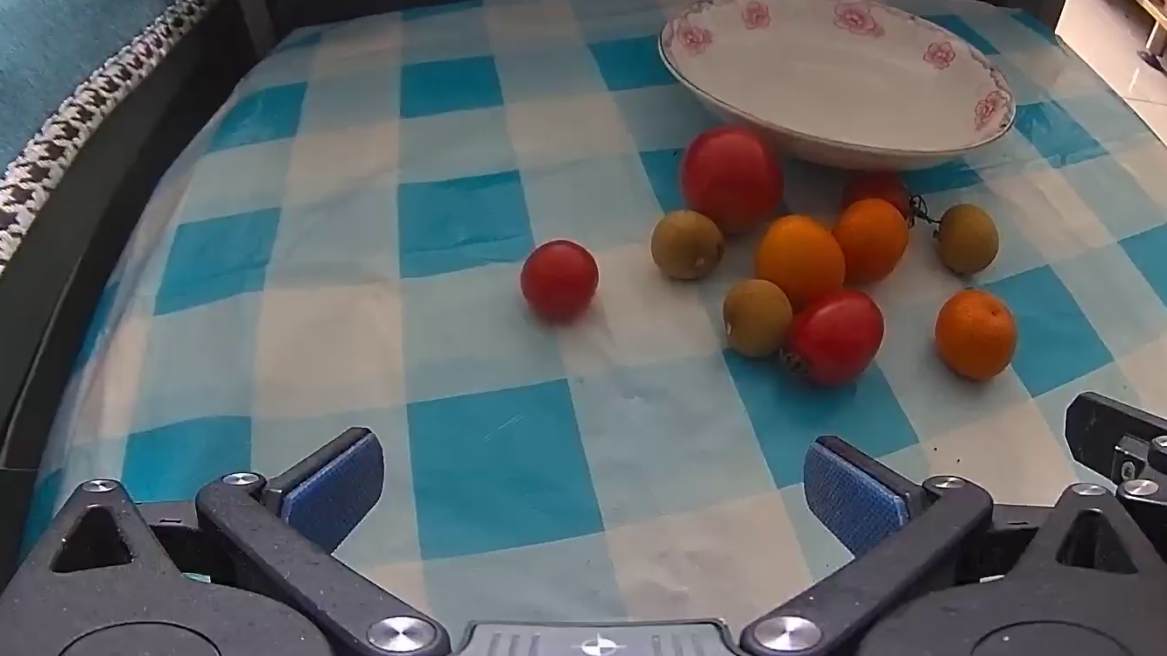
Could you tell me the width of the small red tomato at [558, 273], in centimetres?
2.7

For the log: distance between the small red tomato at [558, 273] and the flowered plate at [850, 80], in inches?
8.4

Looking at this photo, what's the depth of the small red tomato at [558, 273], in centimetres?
22.4

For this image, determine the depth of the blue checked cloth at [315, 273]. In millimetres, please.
247

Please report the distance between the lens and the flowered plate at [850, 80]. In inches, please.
12.9

